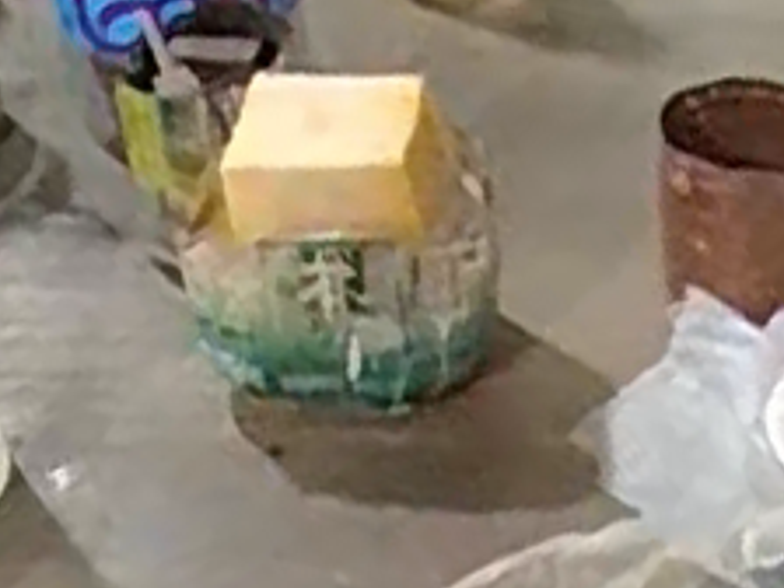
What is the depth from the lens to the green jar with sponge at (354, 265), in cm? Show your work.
Edge pixels: (337, 73), (337, 401)
Actual size across the line of sight ≈ 11.0 cm
Apparent size = 401 - 73 = 328 px
Focal length ≈ 1950 px
Depth = focal length × actual size / apparent size = 1950 × 11.0 / 328 = 65.4 cm
